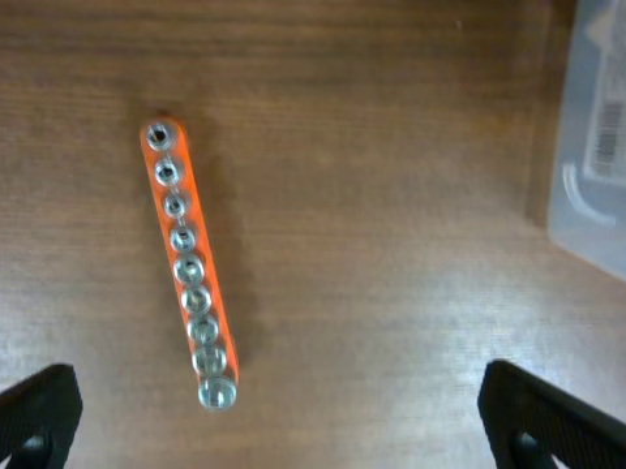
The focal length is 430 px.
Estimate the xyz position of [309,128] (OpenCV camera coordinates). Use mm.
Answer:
(-2, -43, 173)

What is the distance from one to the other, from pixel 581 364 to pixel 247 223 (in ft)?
0.629

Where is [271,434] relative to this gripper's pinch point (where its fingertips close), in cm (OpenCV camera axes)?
(-1.3, 6.7, 11.6)

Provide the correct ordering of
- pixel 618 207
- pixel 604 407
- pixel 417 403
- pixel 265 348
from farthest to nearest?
pixel 604 407, pixel 417 403, pixel 265 348, pixel 618 207

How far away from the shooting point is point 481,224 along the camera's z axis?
198 mm

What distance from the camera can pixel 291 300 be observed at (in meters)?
0.192

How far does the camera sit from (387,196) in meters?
0.187

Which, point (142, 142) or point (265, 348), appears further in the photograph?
point (265, 348)

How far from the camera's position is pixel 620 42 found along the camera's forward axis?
155 millimetres

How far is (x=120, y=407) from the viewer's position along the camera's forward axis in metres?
0.193

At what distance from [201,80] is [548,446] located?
153 millimetres

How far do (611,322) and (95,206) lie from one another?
0.837 ft

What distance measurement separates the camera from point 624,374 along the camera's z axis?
237 millimetres

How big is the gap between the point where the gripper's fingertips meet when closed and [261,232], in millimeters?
94

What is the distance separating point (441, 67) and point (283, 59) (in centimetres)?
6.4

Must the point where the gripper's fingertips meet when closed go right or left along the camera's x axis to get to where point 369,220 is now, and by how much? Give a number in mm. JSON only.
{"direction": "right", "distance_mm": 32}

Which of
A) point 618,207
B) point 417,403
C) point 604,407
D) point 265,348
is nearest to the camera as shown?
point 618,207

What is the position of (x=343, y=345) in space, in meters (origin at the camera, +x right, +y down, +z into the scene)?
(0.014, 0.053, 0.203)

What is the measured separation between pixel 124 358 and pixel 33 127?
10.5cm

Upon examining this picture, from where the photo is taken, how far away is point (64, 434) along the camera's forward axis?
0.281 feet

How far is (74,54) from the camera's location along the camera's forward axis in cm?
15.0

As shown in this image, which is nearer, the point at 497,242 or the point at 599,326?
the point at 497,242

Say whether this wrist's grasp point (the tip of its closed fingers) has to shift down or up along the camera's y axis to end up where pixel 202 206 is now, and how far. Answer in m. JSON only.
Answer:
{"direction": "up", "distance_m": 0.046}

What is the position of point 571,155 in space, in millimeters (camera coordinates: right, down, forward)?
(107, -33, 183)

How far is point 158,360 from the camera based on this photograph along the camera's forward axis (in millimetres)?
189

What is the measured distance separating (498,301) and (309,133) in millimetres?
123

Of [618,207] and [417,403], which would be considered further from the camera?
[417,403]
